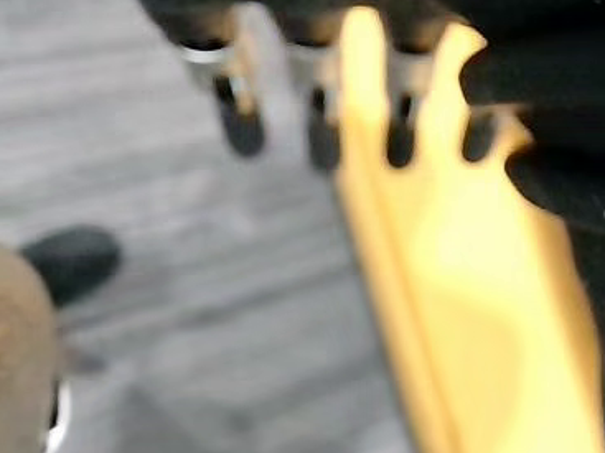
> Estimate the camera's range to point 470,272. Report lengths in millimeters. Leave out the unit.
403
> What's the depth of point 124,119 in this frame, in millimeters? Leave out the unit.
571
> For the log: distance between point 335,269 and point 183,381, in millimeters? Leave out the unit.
211
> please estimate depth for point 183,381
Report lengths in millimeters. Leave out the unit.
537
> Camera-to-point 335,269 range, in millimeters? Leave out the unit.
592
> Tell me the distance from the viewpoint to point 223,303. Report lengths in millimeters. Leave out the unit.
560
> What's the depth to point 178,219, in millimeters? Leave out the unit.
565
